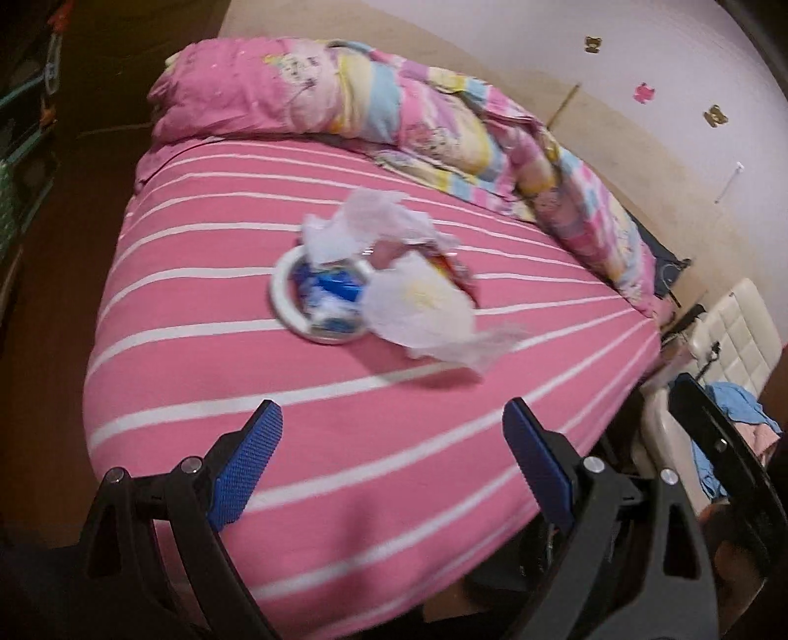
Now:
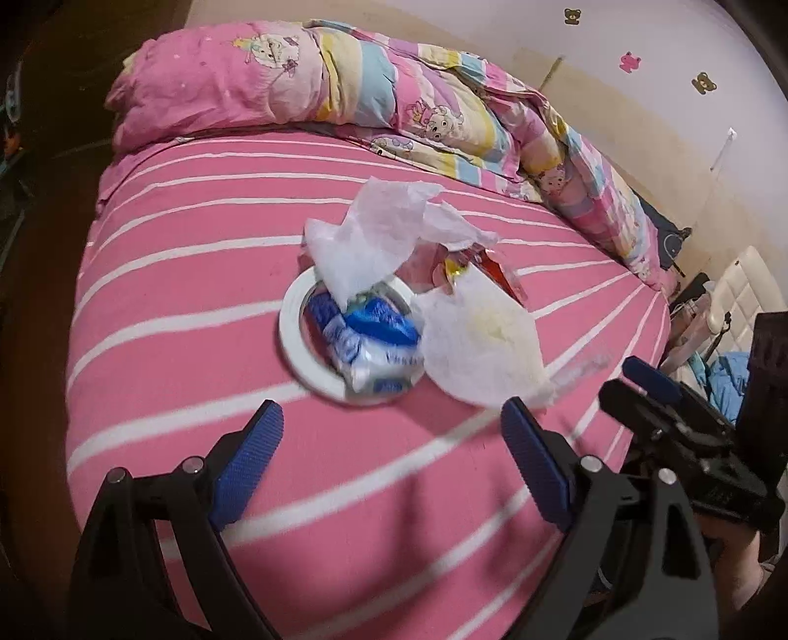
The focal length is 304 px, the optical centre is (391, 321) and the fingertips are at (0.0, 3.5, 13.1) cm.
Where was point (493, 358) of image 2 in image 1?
[422, 319]
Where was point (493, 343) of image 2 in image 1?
[423, 309]
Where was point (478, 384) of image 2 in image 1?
[405, 333]
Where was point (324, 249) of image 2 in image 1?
[311, 234]
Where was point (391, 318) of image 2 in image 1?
[350, 283]
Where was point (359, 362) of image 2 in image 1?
[320, 307]
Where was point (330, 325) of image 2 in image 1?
[304, 283]
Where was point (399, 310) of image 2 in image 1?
[358, 280]
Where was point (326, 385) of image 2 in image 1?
[297, 322]
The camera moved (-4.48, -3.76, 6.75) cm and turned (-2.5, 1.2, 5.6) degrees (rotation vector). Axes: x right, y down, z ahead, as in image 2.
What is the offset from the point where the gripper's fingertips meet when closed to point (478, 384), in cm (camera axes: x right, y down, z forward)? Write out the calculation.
Same point in image 1: (405, 333)
Lens distortion: small
With the camera's turn undone = (405, 333) rotated by (2.5, -1.2, -5.6) degrees = (399, 319)
Parallax in x = 399 - 478 = -79 px
Pixels from centre = 399 - 391 = 8 px
Depth = (focal length * move right - pixels from centre * move ahead) / parallax = (304 * (-4.48) - 8 * 6.75) / (-79) = (-1361.92 - 54) / (-79) = -1415.92 / (-79) = 17.9 cm
Right of the camera: about 5.3 cm
Down from the camera: about 3.9 cm
From the fingertips = (right, down, depth) - fingertips = (5.3, 3.9, 17.9) - (0.0, 3.5, 13.1) = (5.3, 0.4, 4.8) cm
Between the fingers? no
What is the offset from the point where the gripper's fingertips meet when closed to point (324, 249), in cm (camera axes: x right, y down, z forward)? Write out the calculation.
Same point in image 1: (311, 234)
Lens distortion: too large to triangulate
Estimated depth: about 21.7 cm
Right of the camera: about -5.0 cm
Down from the camera: about -5.3 cm
From the fingertips = (right, down, depth) - fingertips = (-5.0, -5.3, 21.7) - (0.0, 3.5, 13.1) = (-5.0, -8.8, 8.6) cm
Between the fingers? no
